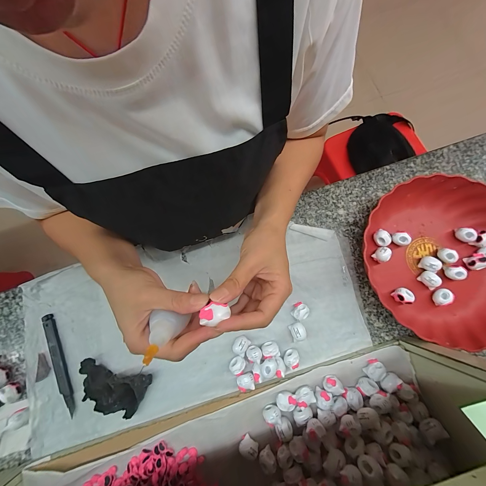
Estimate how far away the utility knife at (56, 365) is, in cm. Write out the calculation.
Edges: (47, 314), (72, 417)
Actual size parallel to the image plane ≈ 15.7 cm
Size in the image = √((72 - 47)² + (417 - 314)²) = 106 px
Focal length ≈ 220 px
Depth = focal length × actual size / size in the image = 220 × 15.7 / 106 = 32.6 cm
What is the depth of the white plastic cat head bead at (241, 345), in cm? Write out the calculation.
Edges: (245, 336), (235, 354)
Actual size parallel to the image plane ≈ 3.1 cm
Size in the image = √((245 - 235)² + (354 - 336)²) = 21 px
Depth = focal length × actual size / size in the image = 220 × 3.1 / 21 = 32.5 cm
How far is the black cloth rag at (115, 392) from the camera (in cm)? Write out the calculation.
Edges: (80, 364), (151, 383)
Actual size parallel to the image plane ≈ 10.5 cm
Size in the image = √((151 - 80)² + (383 - 364)²) = 73 px
Depth = focal length × actual size / size in the image = 220 × 10.5 / 73 = 31.6 cm
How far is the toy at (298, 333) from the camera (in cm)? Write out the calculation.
Edges: (294, 322), (301, 341)
Actual size parallel to the image plane ≈ 2.9 cm
Size in the image = √((301 - 294)² + (341 - 322)²) = 20 px
Depth = focal length × actual size / size in the image = 220 × 2.9 / 20 = 31.9 cm
